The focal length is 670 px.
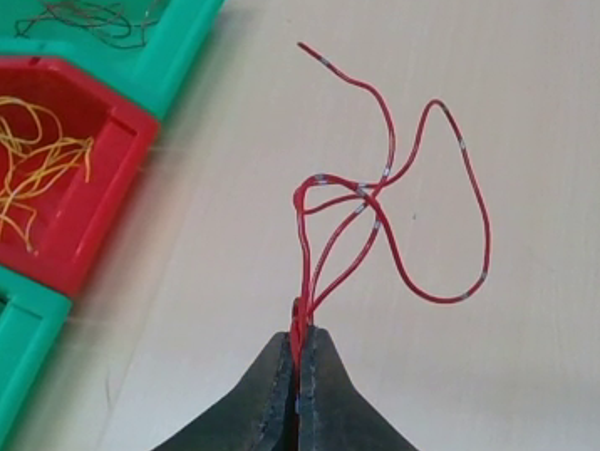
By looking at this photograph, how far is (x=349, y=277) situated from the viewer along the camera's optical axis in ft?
1.133

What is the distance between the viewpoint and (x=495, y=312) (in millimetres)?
312

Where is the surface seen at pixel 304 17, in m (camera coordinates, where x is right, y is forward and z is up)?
(0.003, 0.462, 0.142)

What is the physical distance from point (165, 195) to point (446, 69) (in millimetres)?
188

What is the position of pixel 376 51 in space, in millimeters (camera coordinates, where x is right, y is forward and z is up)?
(49, 426, 111)

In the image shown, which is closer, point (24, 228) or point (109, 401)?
point (109, 401)

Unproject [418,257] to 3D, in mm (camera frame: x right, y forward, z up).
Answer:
(61, 341, -17)

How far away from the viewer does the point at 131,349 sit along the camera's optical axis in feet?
1.187

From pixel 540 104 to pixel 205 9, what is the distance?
0.737 feet

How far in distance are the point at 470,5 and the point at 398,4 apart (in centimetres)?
4.8

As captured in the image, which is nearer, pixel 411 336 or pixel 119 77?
pixel 411 336

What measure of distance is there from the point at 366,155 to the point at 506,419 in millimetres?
169

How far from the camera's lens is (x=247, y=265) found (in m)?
0.368

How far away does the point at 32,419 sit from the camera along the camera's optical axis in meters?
0.357

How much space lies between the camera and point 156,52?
16.54 inches

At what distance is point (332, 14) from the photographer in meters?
0.456

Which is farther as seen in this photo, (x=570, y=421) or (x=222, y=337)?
(x=222, y=337)

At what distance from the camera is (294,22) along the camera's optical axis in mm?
462

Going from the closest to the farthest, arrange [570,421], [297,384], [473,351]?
[297,384] → [570,421] → [473,351]

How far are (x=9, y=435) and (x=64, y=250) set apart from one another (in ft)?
0.342

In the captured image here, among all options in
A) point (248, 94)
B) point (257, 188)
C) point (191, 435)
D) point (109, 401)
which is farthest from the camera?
point (248, 94)

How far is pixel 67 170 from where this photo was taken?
428mm

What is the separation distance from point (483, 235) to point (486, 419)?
9.5 cm
